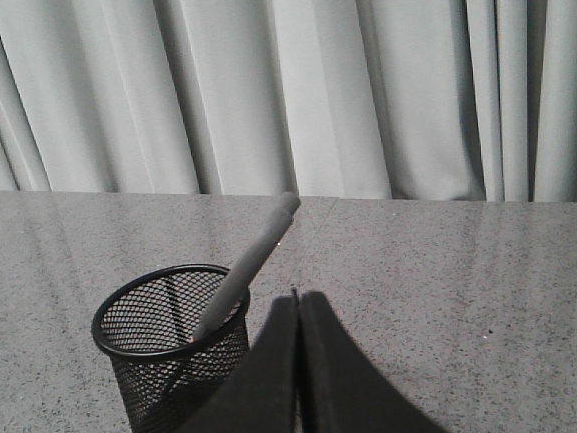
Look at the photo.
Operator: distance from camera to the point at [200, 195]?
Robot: 0.724 m
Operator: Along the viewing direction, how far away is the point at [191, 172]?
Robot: 0.739 m
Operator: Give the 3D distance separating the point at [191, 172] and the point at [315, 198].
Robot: 0.202 m
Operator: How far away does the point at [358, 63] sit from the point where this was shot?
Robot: 0.597 m
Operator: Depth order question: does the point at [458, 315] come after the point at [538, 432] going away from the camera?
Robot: yes
